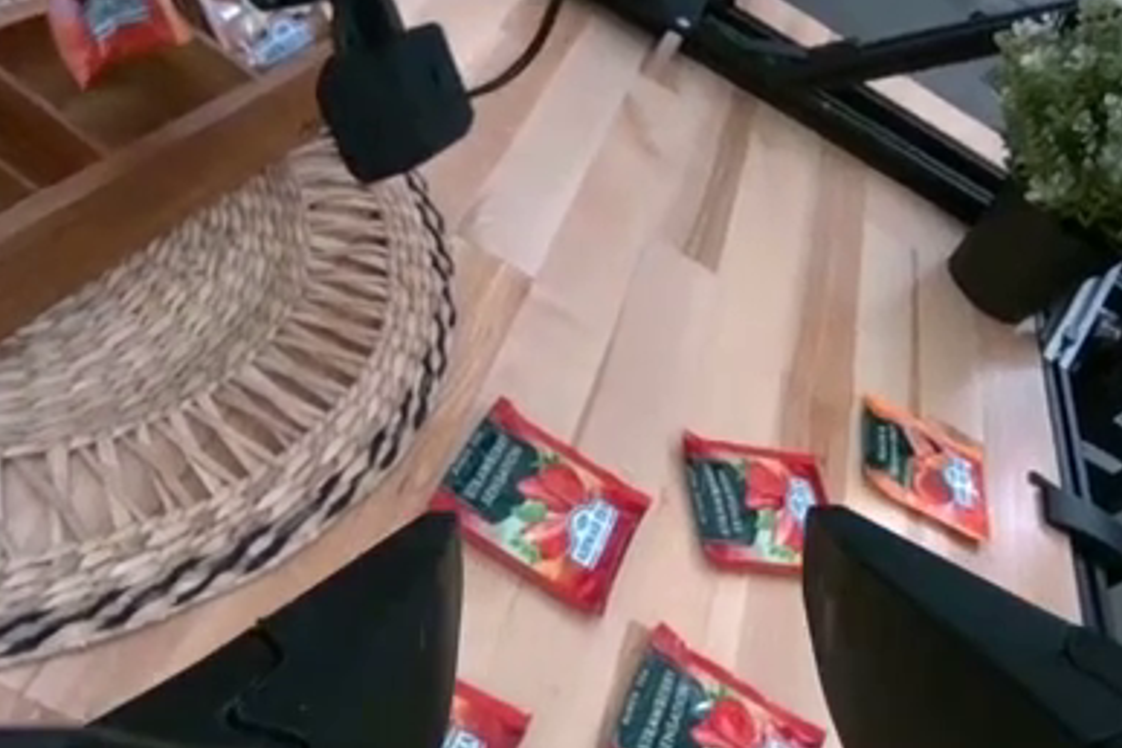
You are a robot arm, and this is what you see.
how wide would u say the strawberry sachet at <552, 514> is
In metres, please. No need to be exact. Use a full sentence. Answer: The width of the strawberry sachet at <552, 514> is 0.07 m.
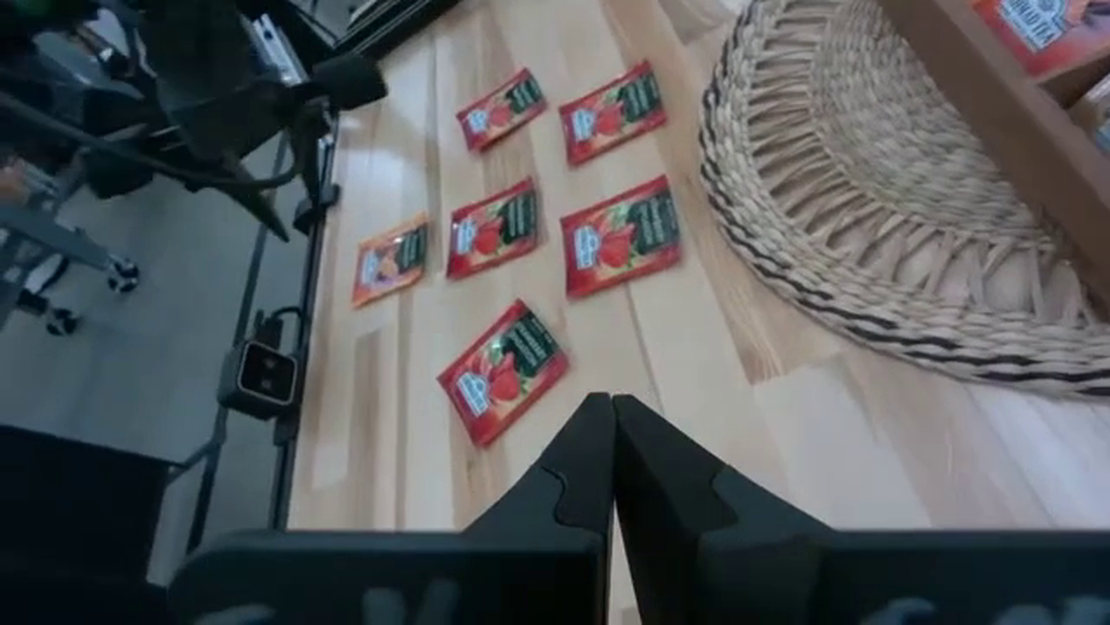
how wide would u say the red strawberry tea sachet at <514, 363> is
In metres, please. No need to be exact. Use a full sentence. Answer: The width of the red strawberry tea sachet at <514, 363> is 0.07 m.
